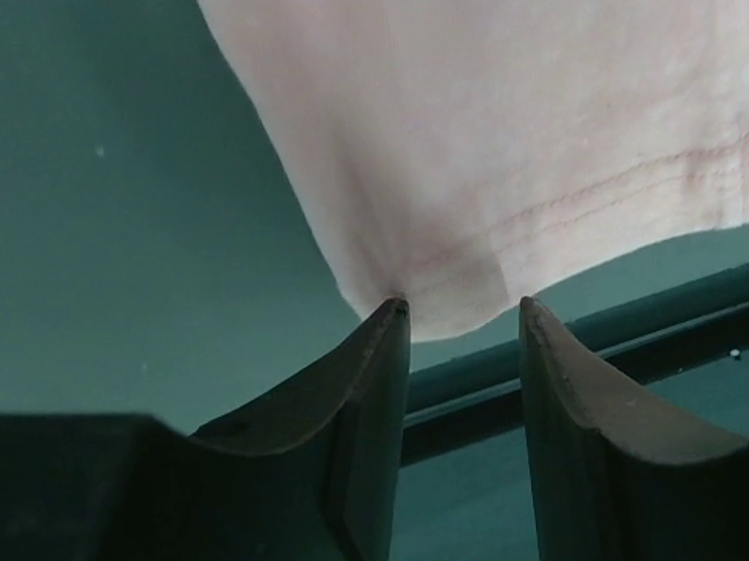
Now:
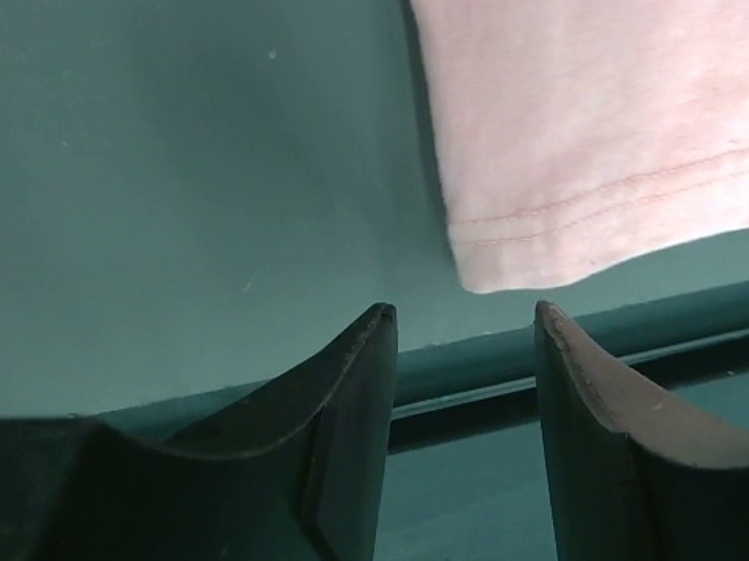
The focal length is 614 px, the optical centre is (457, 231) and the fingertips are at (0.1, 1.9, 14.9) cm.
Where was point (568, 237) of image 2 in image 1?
[466, 282]
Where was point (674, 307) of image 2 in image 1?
[614, 314]
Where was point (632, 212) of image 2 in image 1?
[537, 243]
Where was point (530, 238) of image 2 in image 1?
[425, 291]
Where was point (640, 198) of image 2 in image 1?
[544, 228]
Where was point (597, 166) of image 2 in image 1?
[488, 206]
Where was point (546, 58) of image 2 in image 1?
[404, 109]
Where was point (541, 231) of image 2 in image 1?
[434, 282]
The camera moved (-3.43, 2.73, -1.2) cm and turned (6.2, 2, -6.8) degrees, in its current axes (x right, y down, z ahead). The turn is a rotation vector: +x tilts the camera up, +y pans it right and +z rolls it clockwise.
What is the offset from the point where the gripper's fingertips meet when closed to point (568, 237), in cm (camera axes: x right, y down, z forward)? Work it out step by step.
Same point in image 1: (466, 282)
Lens distortion: small
With the camera's turn undone = (466, 282) rotated by (-6.2, -2, 6.8) degrees = (434, 349)
Parallax in x = 434 - 568 = -134 px
Pixels from centre = 434 - 457 = -23 px
Depth = (focal length * move right - pixels from centre * move ahead) / parallax = (614 * (-3.43) - (-23) * (-1.2)) / (-134) = (-2106.02 - 27.6) / (-134) = -2133.62 / (-134) = 15.9 cm
Right of the camera = (x - centre x) * depth / focal length = (568 - 457) * 15.9 / 614 = 2.9 cm
Down from the camera = (y - centre y) * depth / focal length = (237 - 231) * 15.9 / 614 = 0.2 cm
Offset = (right, down, depth) - fingertips = (2.9, 0.2, 15.9) - (0.1, 1.9, 14.9) = (2.8, -1.7, 1.0) cm
Between the fingers? no
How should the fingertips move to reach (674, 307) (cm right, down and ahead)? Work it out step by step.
Same point in image 1: (614, 314)
Lens distortion: small
With the camera's turn undone = (614, 314) rotated by (-6.2, -2, 6.8) degrees = (580, 399)
Parallax in x = 580 - 674 = -94 px
Pixels from centre = 580 - 457 = 123 px
Depth = (focal length * move right - pixels from centre * move ahead) / parallax = (614 * (-3.43) - 123 * (-1.2)) / (-94) = (-2106.02 - (-147.6)) / (-94) = -1958.42 / (-94) = 20.8 cm
Right of the camera = (x - centre x) * depth / focal length = (674 - 457) * 20.8 / 614 = 7.4 cm
Down from the camera = (y - centre y) * depth / focal length = (307 - 231) * 20.8 / 614 = 2.6 cm
Offset = (right, down, depth) - fingertips = (7.4, 2.6, 20.8) - (0.1, 1.9, 14.9) = (7.3, 0.7, 5.9) cm
Between the fingers? no
